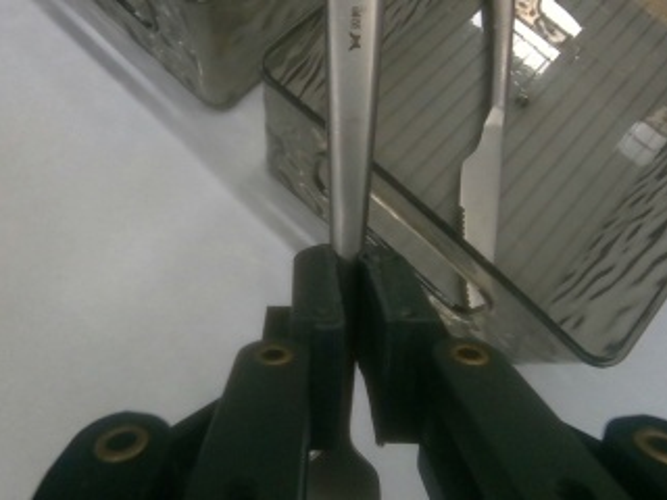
Which one is more distant from the lens: the spot at pixel (57, 315) or the table knife at (488, 165)?
(1) the table knife at (488, 165)
(2) the spot at pixel (57, 315)
1
I want to know how far the spot at pixel (3, 213) is from the camera.
(1) 105 millimeters
(2) 397 millimeters
(3) 54 millimeters
(4) 204 millimeters
4
Work out how far the spot at pixel (211, 140) is from the camera's viewpoint.
(1) 228 millimeters
(2) 107 millimeters
(3) 1033 millimeters
(4) 485 millimeters
1
Say the depth of the spot at pixel (507, 186).
(1) 383 millimeters
(2) 243 millimeters
2
I'd like the distance from the camera to the spot at pixel (428, 376).
(1) 229 millimeters
(2) 40 millimeters
(3) 72 millimeters
(4) 128 millimeters
3
What distance separates the spot at pixel (182, 136) from the camera?
(1) 113 millimeters
(2) 226 millimeters
2
What distance is the spot at pixel (224, 342) from the camera at?
(1) 203 millimeters
(2) 107 millimeters
1
